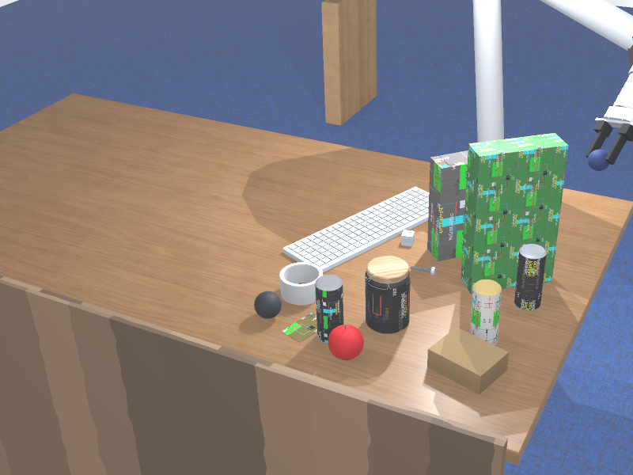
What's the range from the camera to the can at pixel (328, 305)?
around 170 centimeters
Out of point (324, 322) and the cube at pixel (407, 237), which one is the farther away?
the cube at pixel (407, 237)
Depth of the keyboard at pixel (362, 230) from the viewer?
around 208 centimeters
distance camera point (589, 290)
around 187 centimeters
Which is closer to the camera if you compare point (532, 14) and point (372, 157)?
point (372, 157)
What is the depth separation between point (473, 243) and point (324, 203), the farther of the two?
around 42 centimeters
